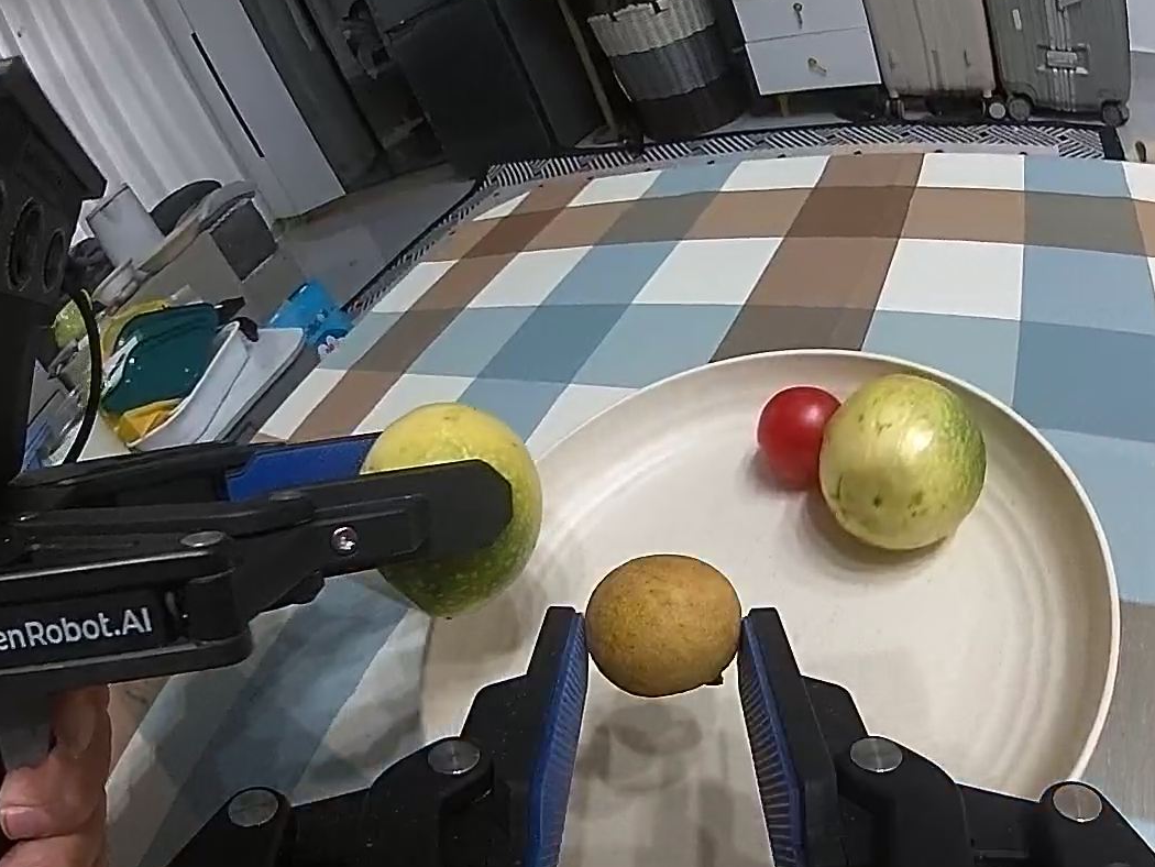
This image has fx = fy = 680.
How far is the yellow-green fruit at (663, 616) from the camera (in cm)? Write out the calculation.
True size ≈ 2.5 cm
Edges: (663, 556), (663, 695)
Size in the image = 695 − 556 = 139 px
Distance = focal length × true size ÷ size in the image = 680 × 2.5 ÷ 139 = 12.2 cm
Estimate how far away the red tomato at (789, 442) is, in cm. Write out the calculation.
True size ≈ 3.1 cm
Edges: (778, 480), (807, 387)
Size in the image = √((807 − 778)² + (480 − 387)²) = 97 px
Distance = focal length × true size ÷ size in the image = 680 × 3.1 ÷ 97 = 21.7 cm
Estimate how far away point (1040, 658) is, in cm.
15.1
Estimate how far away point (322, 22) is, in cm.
200.2
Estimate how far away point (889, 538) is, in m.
0.172
